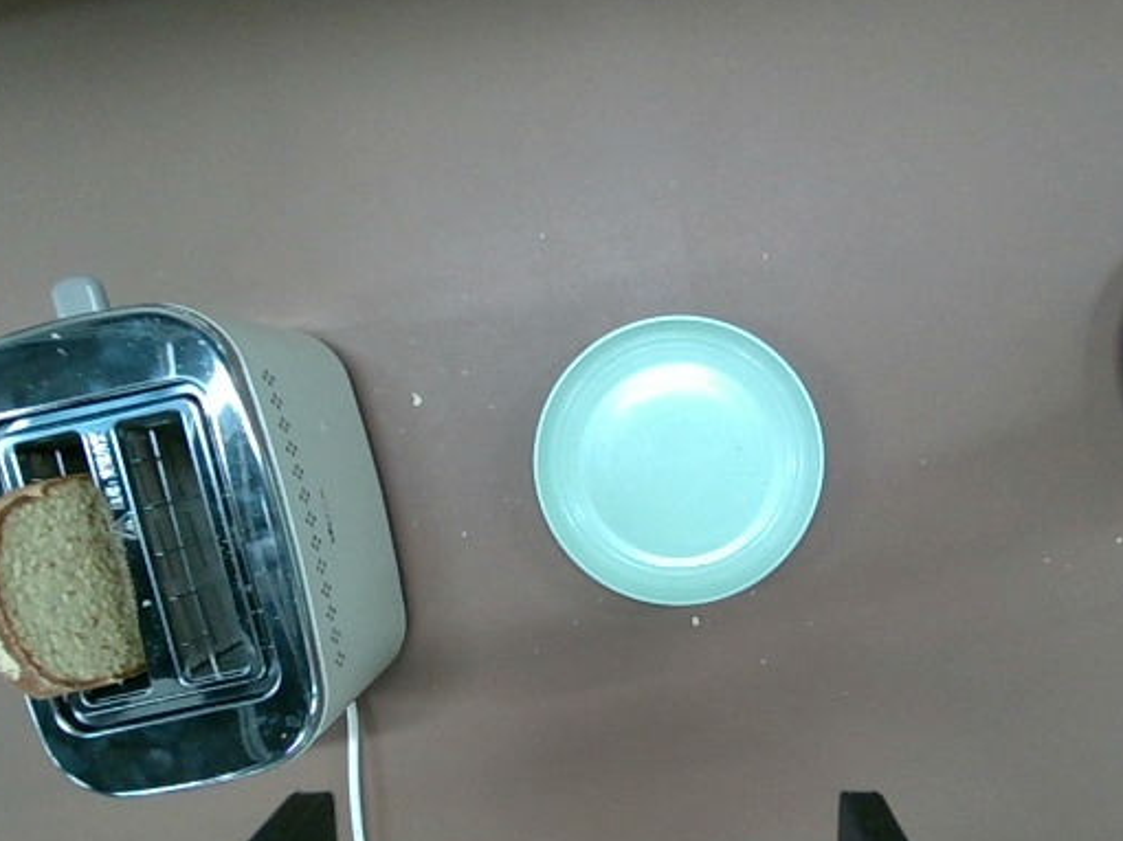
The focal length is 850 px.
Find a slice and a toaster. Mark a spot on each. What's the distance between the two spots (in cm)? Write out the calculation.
Slice: at (45, 572), depth ≈ 40.4 cm
Toaster: at (214, 429), depth ≈ 42.1 cm
Offset across the image ≈ 10.1 cm
Depth offset = 42.1 − 40.4 = 1.7 cm
Total distance = √(offset across the image² + depth offset²) = √(10.1² + 1.7²) = 10.2 cm
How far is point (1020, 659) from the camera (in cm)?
62.2
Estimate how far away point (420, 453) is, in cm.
60.5
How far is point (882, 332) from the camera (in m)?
0.60
